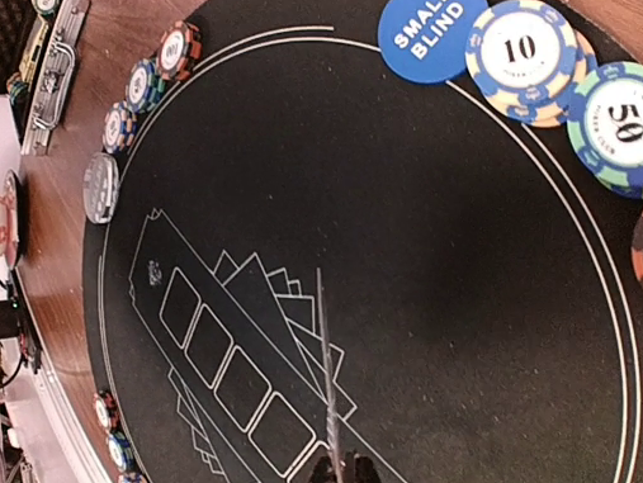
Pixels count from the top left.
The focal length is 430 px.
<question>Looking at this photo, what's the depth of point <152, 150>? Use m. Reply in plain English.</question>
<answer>I'd estimate 0.284 m.</answer>
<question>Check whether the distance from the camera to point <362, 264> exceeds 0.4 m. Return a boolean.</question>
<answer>false</answer>
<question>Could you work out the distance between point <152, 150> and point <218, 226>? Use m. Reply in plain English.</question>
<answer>Around 0.095 m, point to point.</answer>
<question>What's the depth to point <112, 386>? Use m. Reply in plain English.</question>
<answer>Its depth is about 0.353 m.</answer>
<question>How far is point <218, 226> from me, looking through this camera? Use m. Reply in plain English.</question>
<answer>Approximately 0.239 m.</answer>
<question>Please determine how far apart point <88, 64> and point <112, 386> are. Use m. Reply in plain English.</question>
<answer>Straight line: 0.323 m.</answer>
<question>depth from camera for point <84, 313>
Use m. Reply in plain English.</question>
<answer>Approximately 0.385 m.</answer>
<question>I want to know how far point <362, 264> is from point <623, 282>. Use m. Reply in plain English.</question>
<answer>About 0.104 m, straight-line.</answer>
